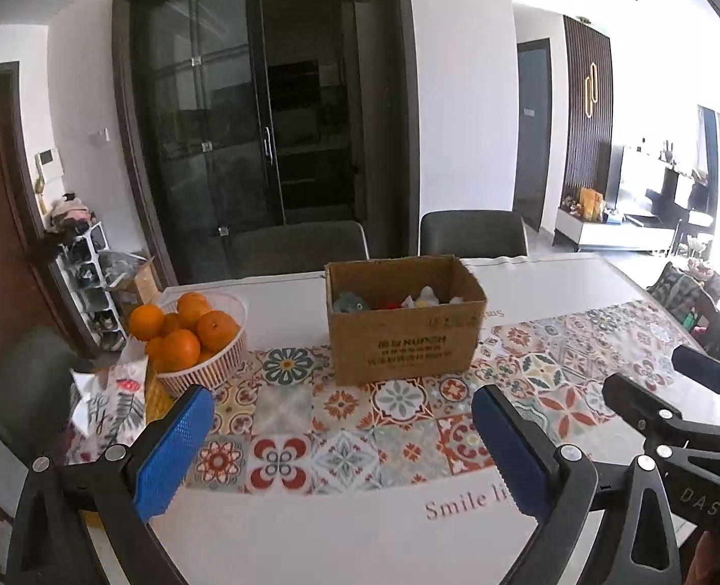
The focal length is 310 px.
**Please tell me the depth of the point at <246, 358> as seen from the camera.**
~55.7 cm

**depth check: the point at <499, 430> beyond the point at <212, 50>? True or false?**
false

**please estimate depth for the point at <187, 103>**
~124.8 cm

